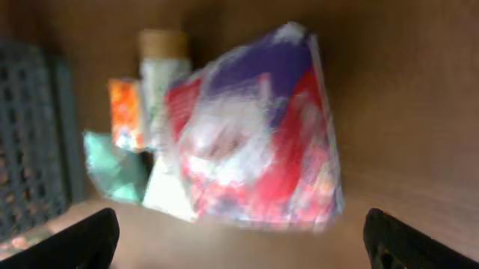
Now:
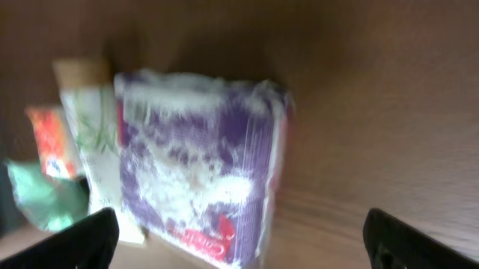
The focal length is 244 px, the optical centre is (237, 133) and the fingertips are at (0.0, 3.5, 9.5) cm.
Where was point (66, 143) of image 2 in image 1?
[140, 116]
